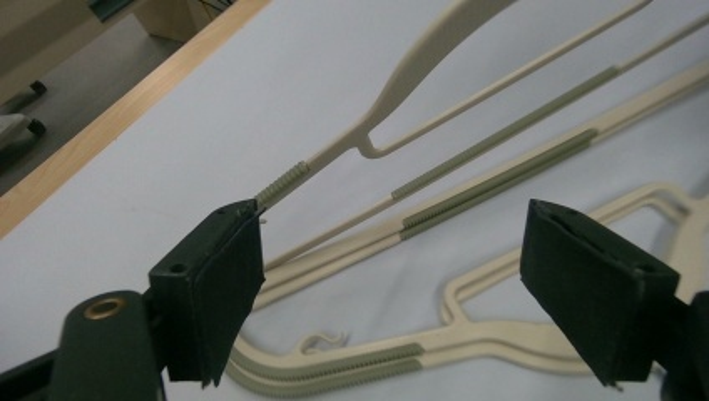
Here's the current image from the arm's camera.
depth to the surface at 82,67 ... 177.4 centimetres
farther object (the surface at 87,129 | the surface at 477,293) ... the surface at 87,129
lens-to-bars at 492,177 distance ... 25.0 centimetres
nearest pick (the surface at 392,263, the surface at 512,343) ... the surface at 512,343
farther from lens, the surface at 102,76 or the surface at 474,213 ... the surface at 102,76
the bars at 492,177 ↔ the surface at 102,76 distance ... 200.4 centimetres
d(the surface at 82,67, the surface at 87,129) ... 179.5 centimetres
